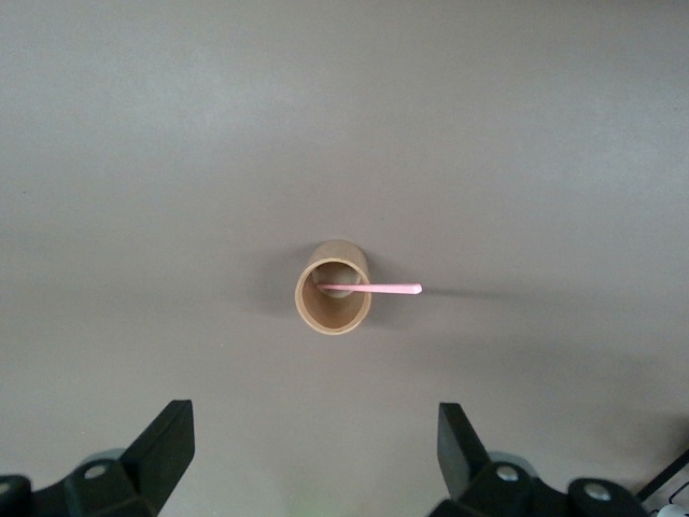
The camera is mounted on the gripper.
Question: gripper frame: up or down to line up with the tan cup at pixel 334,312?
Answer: Down

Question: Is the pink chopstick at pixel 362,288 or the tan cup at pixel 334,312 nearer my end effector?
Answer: The pink chopstick

